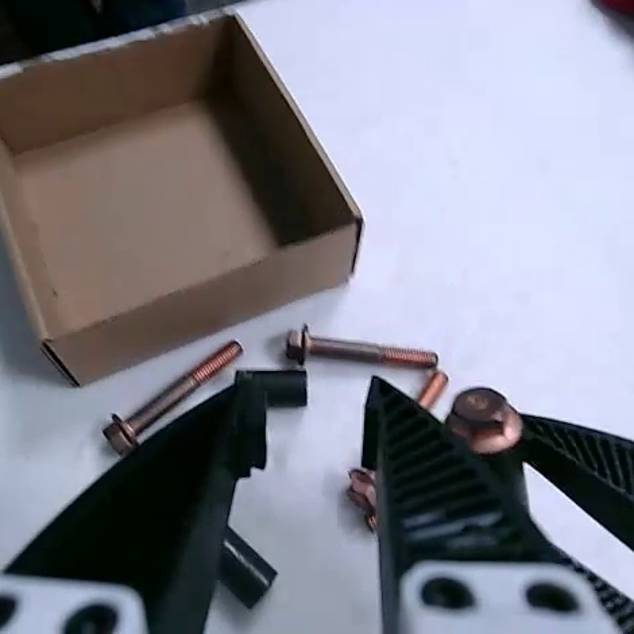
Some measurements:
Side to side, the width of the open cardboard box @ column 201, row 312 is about 164 mm.
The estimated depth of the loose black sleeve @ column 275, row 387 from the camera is 293 mm.
